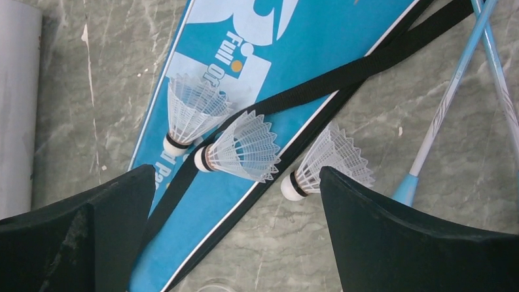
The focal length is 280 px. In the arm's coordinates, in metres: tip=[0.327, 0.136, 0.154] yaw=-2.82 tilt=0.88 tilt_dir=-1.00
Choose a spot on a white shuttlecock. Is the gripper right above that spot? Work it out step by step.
White shuttlecock: pixel (240, 155)
Where the gripper would land: (279, 150)
Gap right in the image ~ -0.030 m
Gap up in the image ~ -0.003 m
Image right, in the arm's axes = (cos(yaw), sin(yaw)) = (cos(-2.82), sin(-2.82)) = (-0.949, -0.316)
Image up, in the arm's axes = (-sin(yaw), cos(yaw)) = (0.316, -0.949)
Move = gap right * image right + gap up * image up = -0.030 * (-0.949, -0.316) + (-0.003) * (0.316, -0.949) = (0.028, 0.012) m
New position = tip + move = (0.327, 0.136) + (0.028, 0.012) = (0.355, 0.148) m
Length of the move = sqrt(0.028**2 + 0.012**2) = 0.030 m
Lined up (within 0.02 m)? 0.030 >= 0.02, so no
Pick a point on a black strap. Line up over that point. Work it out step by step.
Black strap: pixel (346, 76)
Where the gripper would land: (279, 150)
Gap right in the image ~ 0.060 m
Gap up in the image ~ 0.067 m
Image right, in the arm's axes = (cos(yaw), sin(yaw)) = (cos(-2.82), sin(-2.82)) = (-0.949, -0.316)
Image up, in the arm's axes = (-sin(yaw), cos(yaw)) = (0.316, -0.949)
Move = gap right * image right + gap up * image up = 0.060 * (-0.949, -0.316) + 0.067 * (0.316, -0.949) = (-0.036, -0.083) m
New position = tip + move = (0.327, 0.136) + (-0.036, -0.083) = (0.291, 0.053) m
Length of the move = sqrt((-0.036)**2 + (-0.083)**2) = 0.090 m
Already lined up (within 0.02 m)? 0.090 >= 0.02, so no
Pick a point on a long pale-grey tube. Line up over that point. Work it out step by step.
Long pale-grey tube: pixel (3, 19)
Where the gripper would land: (279, 150)
Gap right in the image ~ -0.301 m
Gap up in the image ~ 0.143 m
Image right, in the arm's axes = (cos(yaw), sin(yaw)) = (cos(-2.82), sin(-2.82)) = (-0.949, -0.316)
Image up, in the arm's axes = (-sin(yaw), cos(yaw)) = (0.316, -0.949)
Move = gap right * image right + gap up * image up = -0.301 * (-0.949, -0.316) + 0.143 * (0.316, -0.949) = (0.331, -0.041) m
New position = tip + move = (0.327, 0.136) + (0.331, -0.041) = (0.658, 0.095) m
Length of the move = sqrt(0.331**2 + (-0.041)**2) = 0.334 m
Already lined up (within 0.02 m)? 0.334 >= 0.02, so no
